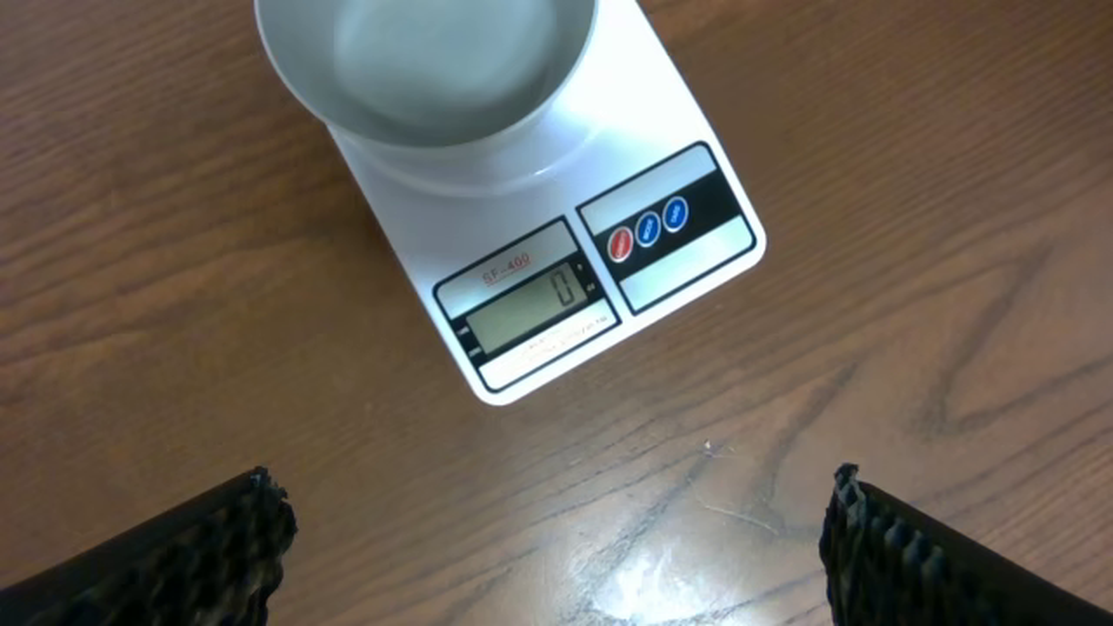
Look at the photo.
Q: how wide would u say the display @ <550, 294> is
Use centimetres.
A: 1.8
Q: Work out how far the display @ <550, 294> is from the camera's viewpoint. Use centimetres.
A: 25.1
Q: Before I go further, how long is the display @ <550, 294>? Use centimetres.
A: 5.1
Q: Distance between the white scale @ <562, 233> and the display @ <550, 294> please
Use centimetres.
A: 2.7
